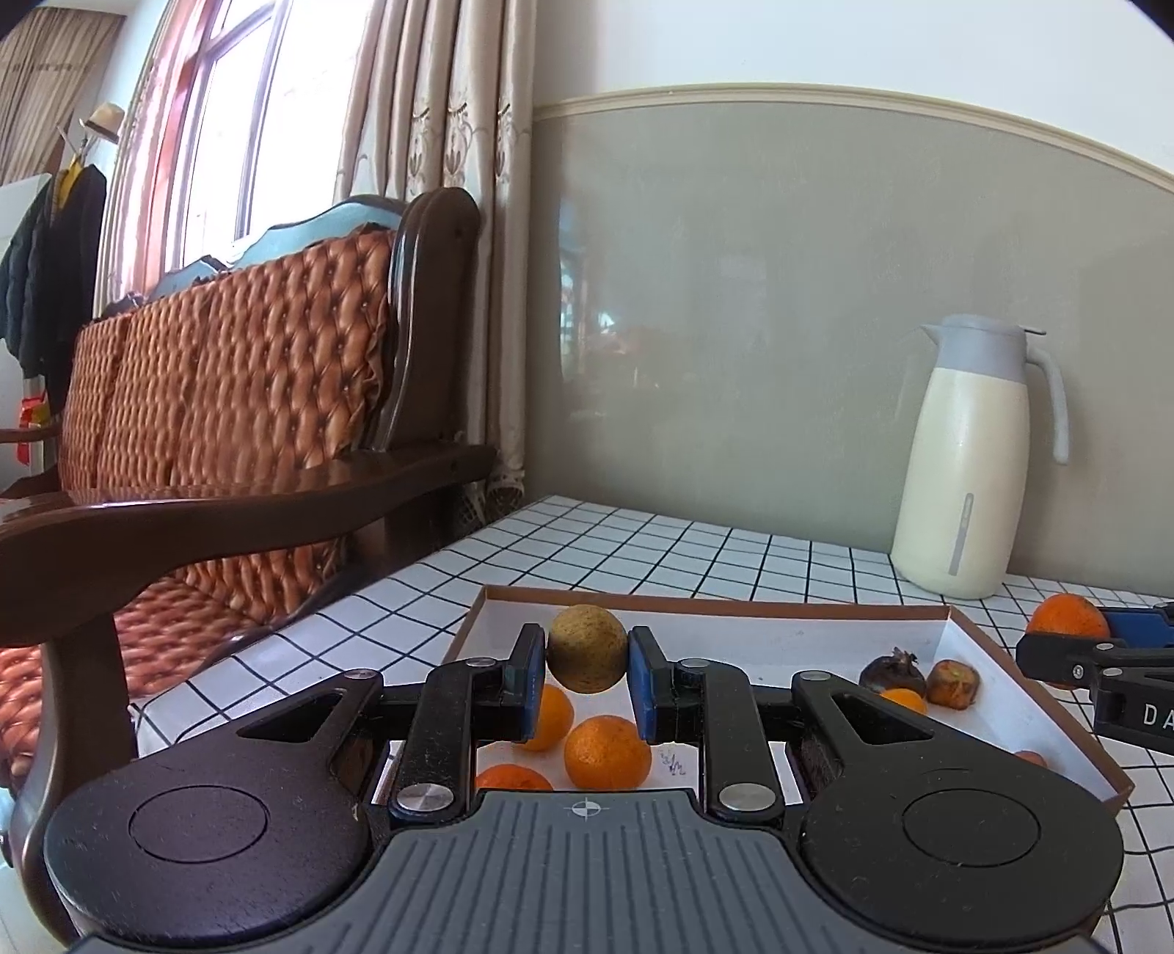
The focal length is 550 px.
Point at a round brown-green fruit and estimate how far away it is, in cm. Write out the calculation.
Pixel: (588, 641)
Edges: (584, 692), (590, 605)
Apparent span = √((590 - 584)² + (692 - 605)²) = 87 px
Real span ≈ 2.3 cm
Depth = focal length · real span / apparent span = 550 · 2.3 / 87 = 14.5 cm
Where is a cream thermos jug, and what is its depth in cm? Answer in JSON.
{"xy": [968, 461], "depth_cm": 43.0}
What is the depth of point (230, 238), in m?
1.125
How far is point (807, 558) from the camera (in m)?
0.559
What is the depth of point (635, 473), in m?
0.732
